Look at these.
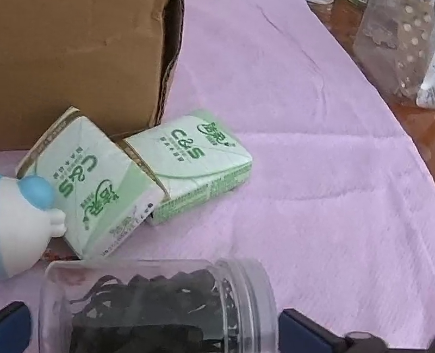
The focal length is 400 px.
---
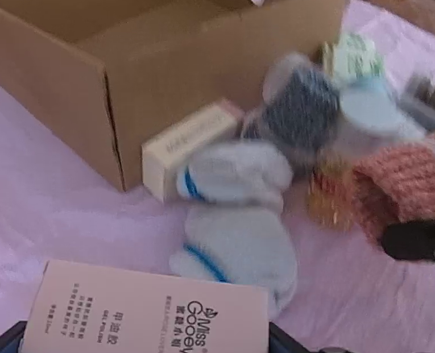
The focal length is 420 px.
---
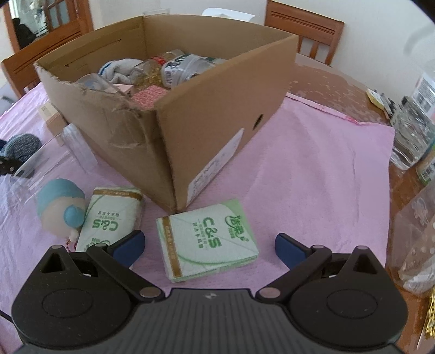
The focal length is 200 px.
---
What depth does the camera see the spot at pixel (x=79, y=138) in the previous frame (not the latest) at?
0.295 meters.
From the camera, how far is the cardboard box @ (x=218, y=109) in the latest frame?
0.109 meters.
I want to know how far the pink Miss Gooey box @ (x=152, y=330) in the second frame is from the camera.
0.122 meters.
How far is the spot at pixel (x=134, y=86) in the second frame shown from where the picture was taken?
0.239 meters.
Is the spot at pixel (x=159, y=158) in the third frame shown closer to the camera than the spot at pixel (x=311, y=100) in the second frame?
Yes.
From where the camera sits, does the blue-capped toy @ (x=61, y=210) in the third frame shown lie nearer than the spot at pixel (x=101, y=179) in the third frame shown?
Yes.
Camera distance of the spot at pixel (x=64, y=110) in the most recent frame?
0.154 meters.
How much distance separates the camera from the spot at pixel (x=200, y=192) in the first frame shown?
0.198 meters.
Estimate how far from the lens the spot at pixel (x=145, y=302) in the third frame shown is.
0.052 meters.
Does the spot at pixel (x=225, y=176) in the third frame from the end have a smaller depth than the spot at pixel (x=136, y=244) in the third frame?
No.
